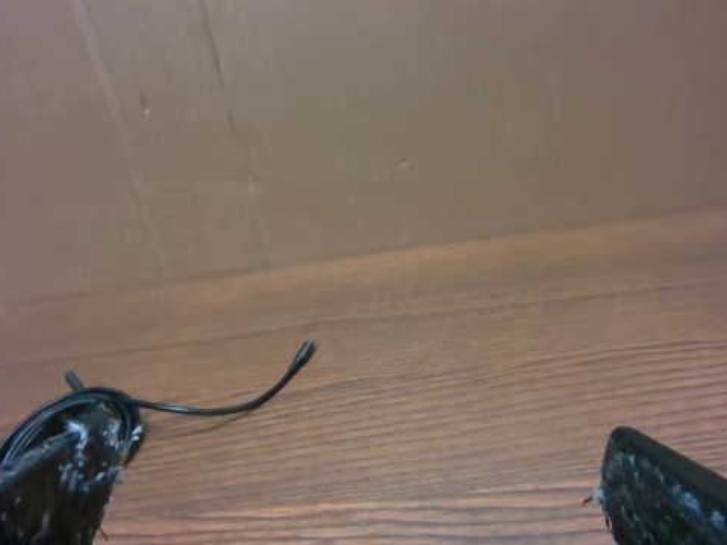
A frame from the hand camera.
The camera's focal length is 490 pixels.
Q: Camera-to-spot at pixel (34, 44) range, in metres?
A: 0.550
Q: The spot at pixel (285, 121) farther than the spot at pixel (489, 385) by, in metres?
A: 0.201
Q: Are the camera and the spot at pixel (415, 421) separated by more than 0.56 meters? Reply YES or NO.
A: NO
Q: distance from camera to the spot at pixel (206, 356), in metres?
A: 0.481
Q: Next, the distance between the spot at pixel (480, 332) and the spot at pixel (5, 371). Answer in metres.
A: 0.497
Q: What's the z-distance of the spot at pixel (480, 332) from the camera, in metres?
A: 0.440
